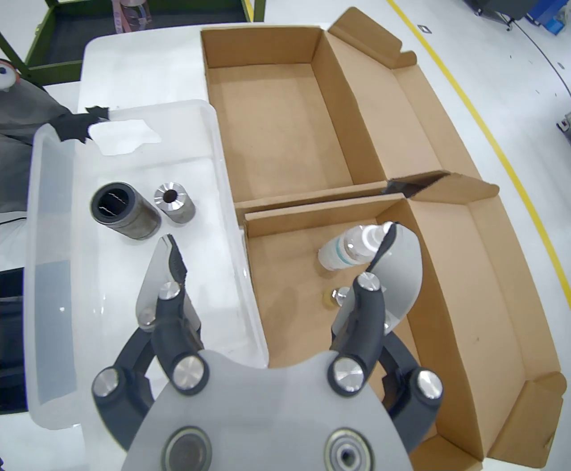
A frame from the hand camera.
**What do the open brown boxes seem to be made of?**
Cardboard

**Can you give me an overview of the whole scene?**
A gripper with grey and dark fingers reaches over a white work surface. On the left is a translucent plastic bin holding a dark cylinder and a smaller silver one, and on the right are two open cardboard boxes, the nearer one holding a clear bottle with a white cap. The pale floor beyond has a yellow line on it.

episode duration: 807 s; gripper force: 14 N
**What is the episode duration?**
807 s

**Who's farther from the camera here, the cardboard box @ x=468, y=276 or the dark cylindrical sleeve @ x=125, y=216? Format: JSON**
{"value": "cardboard box"}

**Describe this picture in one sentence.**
A two-fingered gripper hangs over a white table holding a translucent plastic bin with two metal cylindrical parts and two open cardboard boxes, one of which has a clear bottle in it.

